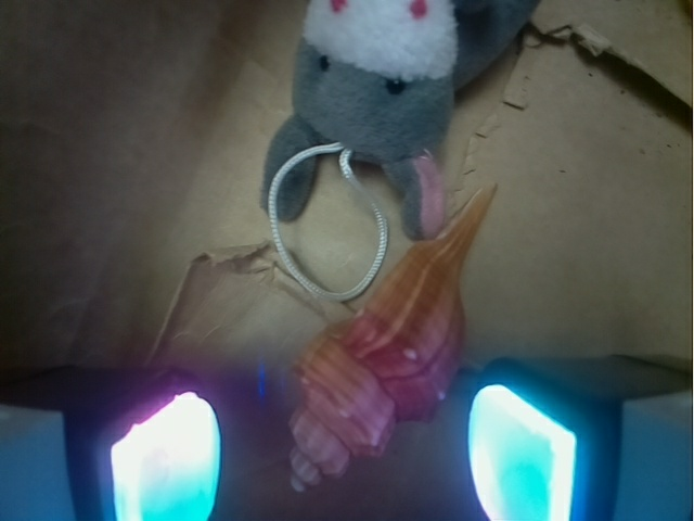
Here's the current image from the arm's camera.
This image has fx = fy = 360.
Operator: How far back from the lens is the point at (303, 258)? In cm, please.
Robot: 10.5
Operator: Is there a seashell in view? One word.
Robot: Yes
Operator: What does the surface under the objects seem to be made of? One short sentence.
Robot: It seems to be made of cardboard.
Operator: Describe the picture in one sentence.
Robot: A grey and white plush animal with a white cord loop lies next to an orange-pink spiral shell on worn brown cardboard, with two glowing gripper fingers at the bottom.
